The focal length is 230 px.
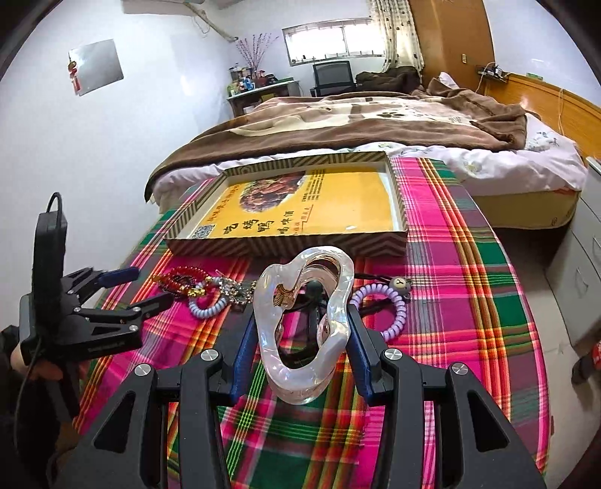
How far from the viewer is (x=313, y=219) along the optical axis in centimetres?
30.4

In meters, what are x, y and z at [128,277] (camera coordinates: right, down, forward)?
(-0.210, 0.030, 0.227)

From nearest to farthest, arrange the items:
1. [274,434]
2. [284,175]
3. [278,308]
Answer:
1. [278,308]
2. [274,434]
3. [284,175]

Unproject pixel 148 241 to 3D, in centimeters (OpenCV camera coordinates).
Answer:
(-29.0, -2.2, 37.8)

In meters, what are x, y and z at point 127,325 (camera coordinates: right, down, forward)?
(-0.136, 0.058, 0.140)

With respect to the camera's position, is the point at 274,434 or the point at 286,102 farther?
the point at 286,102

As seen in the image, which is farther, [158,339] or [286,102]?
[286,102]

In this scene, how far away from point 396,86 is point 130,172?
94.14 inches

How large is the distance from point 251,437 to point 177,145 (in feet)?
6.492

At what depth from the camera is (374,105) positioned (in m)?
1.085

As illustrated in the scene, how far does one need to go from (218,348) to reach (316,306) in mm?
120

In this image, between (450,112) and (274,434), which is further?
(450,112)

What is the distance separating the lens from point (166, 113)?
1369mm

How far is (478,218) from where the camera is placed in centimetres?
24.3

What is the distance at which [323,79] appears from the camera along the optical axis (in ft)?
6.794

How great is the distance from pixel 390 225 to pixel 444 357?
0.171 meters

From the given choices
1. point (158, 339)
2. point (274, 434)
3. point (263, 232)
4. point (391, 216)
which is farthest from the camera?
point (263, 232)

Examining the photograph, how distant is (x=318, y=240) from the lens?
0.235 m

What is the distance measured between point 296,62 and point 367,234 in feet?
9.524

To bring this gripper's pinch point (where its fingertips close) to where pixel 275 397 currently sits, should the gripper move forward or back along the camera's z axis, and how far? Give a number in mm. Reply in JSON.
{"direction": "forward", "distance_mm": 25}

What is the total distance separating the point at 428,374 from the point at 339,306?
5.2 cm

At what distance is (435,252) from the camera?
223 millimetres

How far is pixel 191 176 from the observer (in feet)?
2.340

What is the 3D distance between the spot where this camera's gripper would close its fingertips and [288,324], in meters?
0.078

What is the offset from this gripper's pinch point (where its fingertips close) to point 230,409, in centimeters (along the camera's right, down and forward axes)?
(-5.6, 9.0, 2.0)

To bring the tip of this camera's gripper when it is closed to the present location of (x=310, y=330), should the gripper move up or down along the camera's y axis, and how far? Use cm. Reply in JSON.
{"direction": "down", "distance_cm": 2.5}

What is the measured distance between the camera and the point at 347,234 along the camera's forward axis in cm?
22.2
